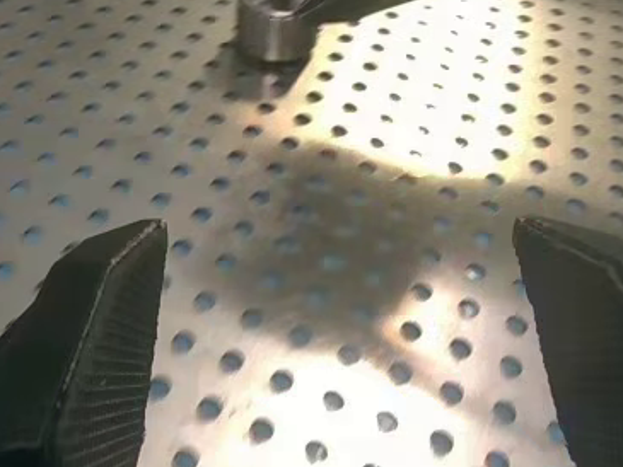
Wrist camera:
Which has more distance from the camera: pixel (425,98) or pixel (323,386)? pixel (425,98)
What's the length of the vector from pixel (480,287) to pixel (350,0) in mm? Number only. 98
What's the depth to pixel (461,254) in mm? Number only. 225
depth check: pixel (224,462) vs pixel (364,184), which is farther pixel (364,184)
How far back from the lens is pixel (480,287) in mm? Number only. 218
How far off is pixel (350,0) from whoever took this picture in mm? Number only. 188
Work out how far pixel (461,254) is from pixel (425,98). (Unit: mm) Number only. 81
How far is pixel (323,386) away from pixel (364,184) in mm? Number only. 80
